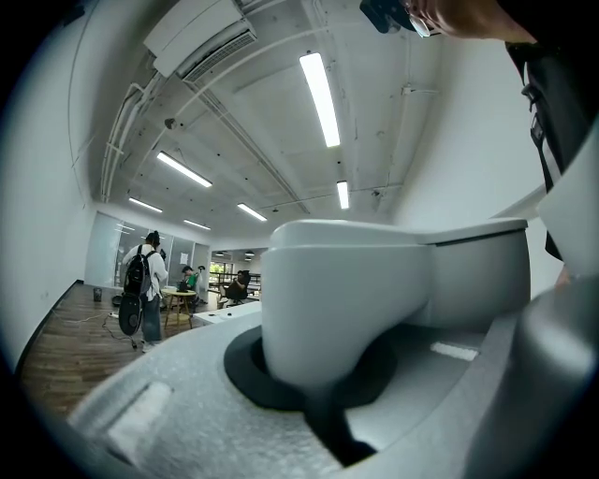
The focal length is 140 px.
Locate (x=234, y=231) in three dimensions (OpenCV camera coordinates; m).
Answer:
(-2.926, -0.196, 5.717)

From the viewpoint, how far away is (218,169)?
292.3 cm

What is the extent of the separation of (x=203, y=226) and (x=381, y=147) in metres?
6.054

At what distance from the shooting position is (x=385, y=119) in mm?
1513

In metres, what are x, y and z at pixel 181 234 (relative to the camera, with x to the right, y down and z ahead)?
(-4.714, -0.068, 4.506)

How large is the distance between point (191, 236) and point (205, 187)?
2488 mm

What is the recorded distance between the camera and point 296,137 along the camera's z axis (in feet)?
6.854

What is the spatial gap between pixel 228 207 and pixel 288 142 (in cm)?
372.5

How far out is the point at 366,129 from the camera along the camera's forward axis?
5.769 ft

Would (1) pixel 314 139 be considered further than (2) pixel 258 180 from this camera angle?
No

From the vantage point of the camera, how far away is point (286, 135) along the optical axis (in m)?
2.055

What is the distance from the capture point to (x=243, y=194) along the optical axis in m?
4.013

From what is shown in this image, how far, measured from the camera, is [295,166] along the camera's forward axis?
280.6 cm

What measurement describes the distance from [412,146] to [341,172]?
1.501 m

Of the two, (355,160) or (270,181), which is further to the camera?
(270,181)

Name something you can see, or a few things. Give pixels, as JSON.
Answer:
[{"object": "kettle", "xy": [373, 300]}]

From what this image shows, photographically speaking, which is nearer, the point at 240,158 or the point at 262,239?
the point at 240,158

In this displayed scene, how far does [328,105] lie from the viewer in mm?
1119
